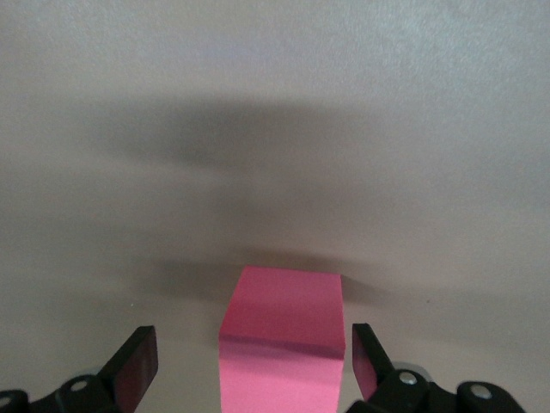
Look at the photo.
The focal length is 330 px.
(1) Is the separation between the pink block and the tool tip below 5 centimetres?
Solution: Yes.
